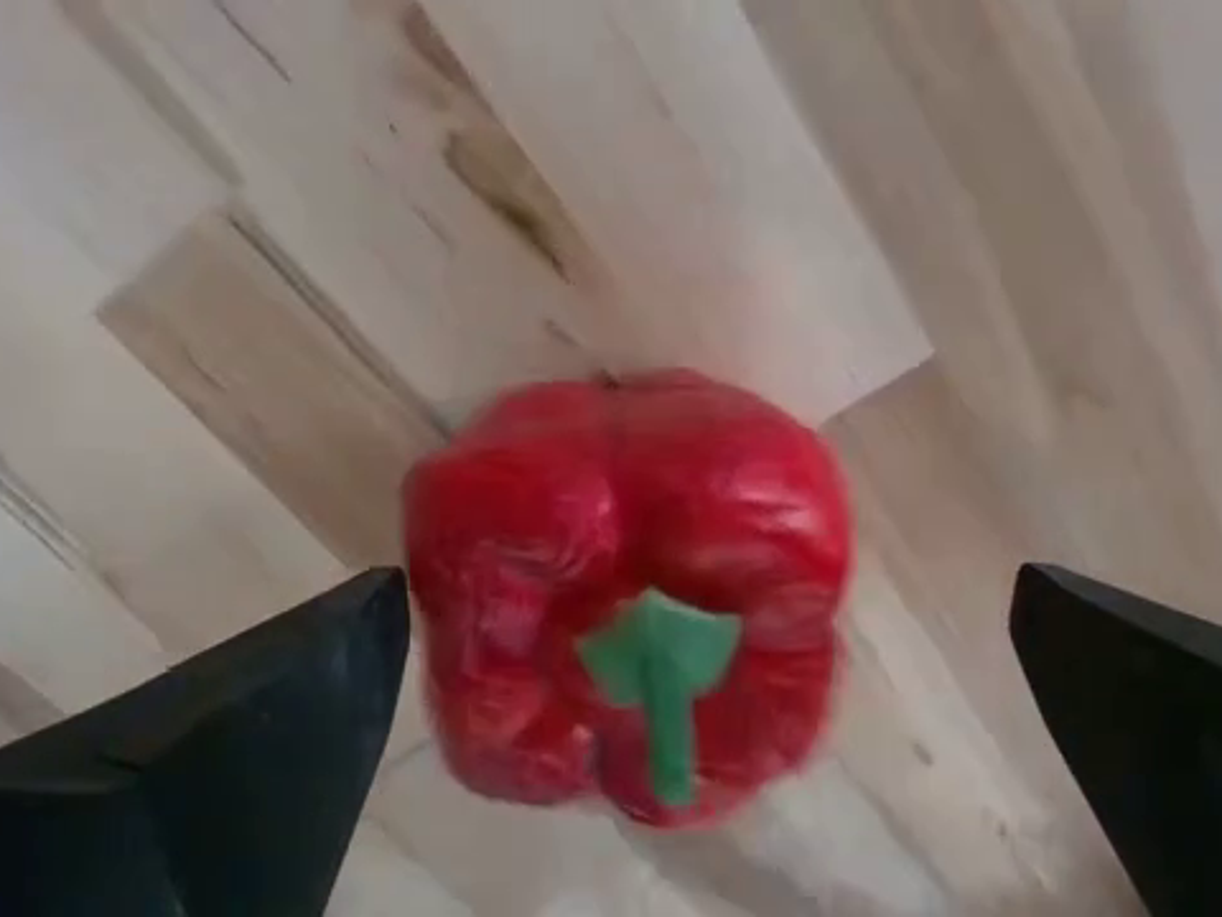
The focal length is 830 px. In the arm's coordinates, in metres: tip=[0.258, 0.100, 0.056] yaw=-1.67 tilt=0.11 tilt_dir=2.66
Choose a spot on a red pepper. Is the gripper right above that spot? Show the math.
Red pepper: at (632, 592)
Going straight down, the gripper lands at: (728, 604)
Offset right in the image ≈ -0.012 m
Offset up in the image ≈ 0.004 m
Image right, in the arm's axes = (cos(yaw), sin(yaw)) = (cos(-1.67), sin(-1.67)) = (-0.099, -0.995)
Image up, in the arm's axes = (-sin(yaw), cos(yaw)) = (0.995, -0.099)
Move = offset right × image right + offset up × image up = -0.012 × (-0.099, -0.995) + 0.004 × (0.995, -0.099) = (0.005, 0.012) m
Goal = tip + move = (0.258, 0.100) + (0.005, 0.012) = (0.263, 0.112) m
Length of the move = √(0.005² + 0.012²) = 0.013 m
Lined up (within 0.02 m)? 0.013 < 0.02, so yes
